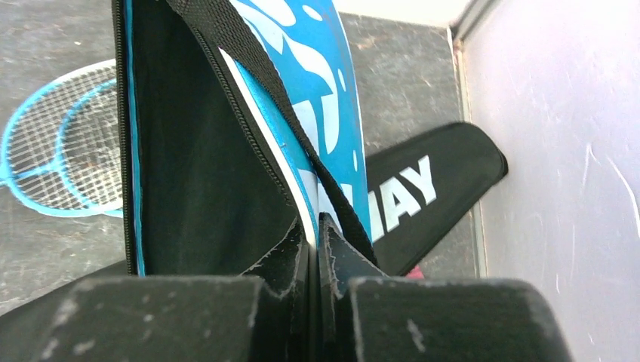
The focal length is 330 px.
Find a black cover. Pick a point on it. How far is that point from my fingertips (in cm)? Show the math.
Where the fingertips would meet: pixel (314, 218), depth ≈ 15.0 cm
Black cover: pixel (467, 161), depth ≈ 40.1 cm
Forward = object depth - fingertip depth = 40.1 - 15.0 = 25.1 cm
Right of the fingertips ≈ 18.6 cm
Down from the fingertips ≈ -4.2 cm
Distance = √(forward² + right² + down²) = √(25.1² + 18.6² + (-4.2)²) = 31.5 cm
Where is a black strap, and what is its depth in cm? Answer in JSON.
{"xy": [210, 15], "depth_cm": 12.1}
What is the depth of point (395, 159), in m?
0.395
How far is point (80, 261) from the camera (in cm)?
35.1
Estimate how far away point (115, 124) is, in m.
0.402
